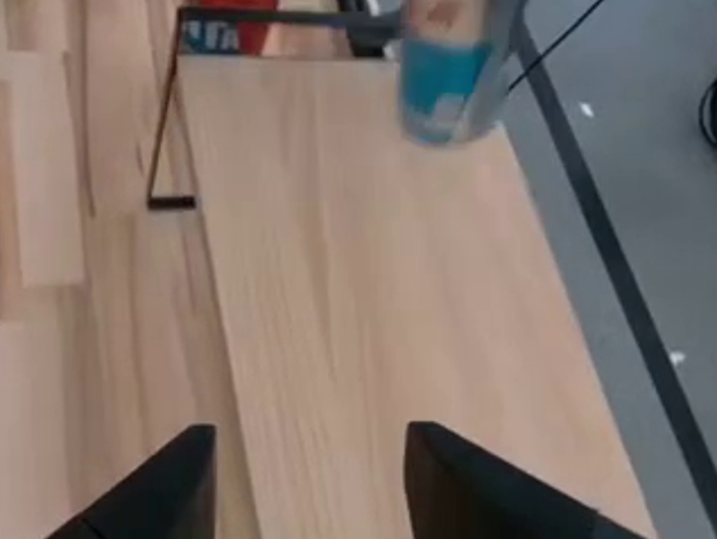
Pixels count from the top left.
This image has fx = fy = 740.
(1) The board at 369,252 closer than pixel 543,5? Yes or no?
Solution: yes
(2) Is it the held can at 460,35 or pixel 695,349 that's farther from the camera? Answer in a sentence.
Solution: Between pixel 695,349 and the held can at 460,35, the one that lies farther from the camera is pixel 695,349.
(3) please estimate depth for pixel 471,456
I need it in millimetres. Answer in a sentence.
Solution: Measured from the camera, pixel 471,456 is 95 millimetres away.
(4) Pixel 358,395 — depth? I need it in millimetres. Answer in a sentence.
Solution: Looking through the camera, pixel 358,395 is about 353 millimetres away.
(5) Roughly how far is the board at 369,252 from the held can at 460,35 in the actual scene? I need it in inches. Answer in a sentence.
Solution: From the board at 369,252 to the held can at 460,35 it is 4.5 inches.
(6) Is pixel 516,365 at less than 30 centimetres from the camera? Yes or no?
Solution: no
